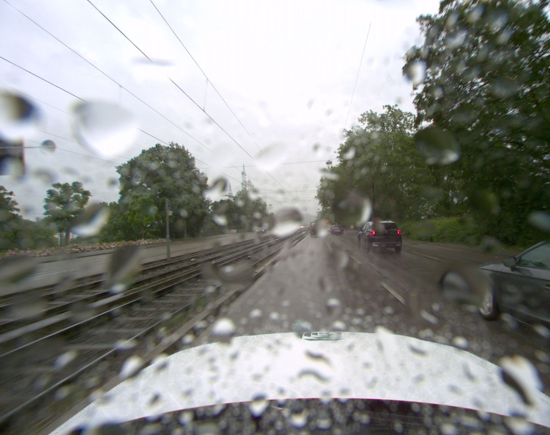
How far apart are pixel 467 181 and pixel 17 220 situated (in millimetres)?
45445

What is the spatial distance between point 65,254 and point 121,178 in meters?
22.7

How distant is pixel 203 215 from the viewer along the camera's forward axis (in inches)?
2174

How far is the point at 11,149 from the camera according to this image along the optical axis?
52.9 feet

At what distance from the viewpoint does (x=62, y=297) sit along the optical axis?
9069 mm

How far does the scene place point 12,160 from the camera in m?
16.6

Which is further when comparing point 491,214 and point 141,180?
point 141,180

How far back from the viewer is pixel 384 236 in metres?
13.1

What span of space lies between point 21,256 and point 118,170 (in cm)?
2624

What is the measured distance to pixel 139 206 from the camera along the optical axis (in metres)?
39.7

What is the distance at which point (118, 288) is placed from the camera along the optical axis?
30.3ft

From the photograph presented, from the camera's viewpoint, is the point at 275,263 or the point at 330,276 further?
the point at 275,263

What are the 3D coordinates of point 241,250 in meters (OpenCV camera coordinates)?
(-2.30, 2.48, 22.12)

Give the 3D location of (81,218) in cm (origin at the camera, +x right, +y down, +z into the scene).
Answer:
(-1733, 10, 2916)

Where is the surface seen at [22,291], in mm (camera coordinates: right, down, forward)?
(-7920, 2358, 10405)

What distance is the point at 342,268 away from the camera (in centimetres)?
962

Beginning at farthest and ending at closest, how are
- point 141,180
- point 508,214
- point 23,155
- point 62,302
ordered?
point 141,180 → point 23,155 → point 508,214 → point 62,302

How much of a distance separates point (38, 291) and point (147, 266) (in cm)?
556

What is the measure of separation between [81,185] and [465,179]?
32.3 m

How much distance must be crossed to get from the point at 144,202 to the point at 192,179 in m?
11.1

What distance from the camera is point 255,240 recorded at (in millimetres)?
36917

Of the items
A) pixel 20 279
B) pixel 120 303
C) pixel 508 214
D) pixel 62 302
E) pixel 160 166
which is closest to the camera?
pixel 120 303

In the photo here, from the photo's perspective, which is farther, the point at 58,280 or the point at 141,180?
the point at 141,180
